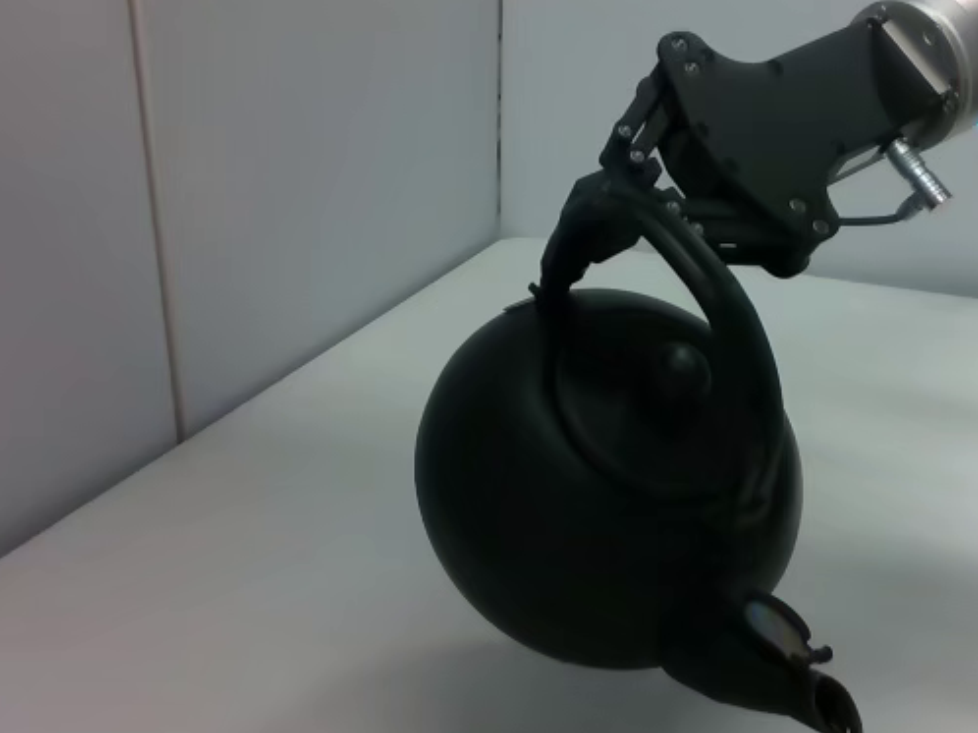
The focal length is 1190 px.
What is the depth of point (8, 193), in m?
0.50
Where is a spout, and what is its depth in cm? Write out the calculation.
Position in the image: (745, 653)
Opposite edges: (754, 707), (789, 607)
Size in the image = √((789 - 754)² + (707 - 607)²) = 106 px
True size ≈ 3.1 cm
Depth = focal length × true size / size in the image = 1190 × 3.1 / 106 = 34.8 cm
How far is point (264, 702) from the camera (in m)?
0.44
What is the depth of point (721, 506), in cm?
35.0
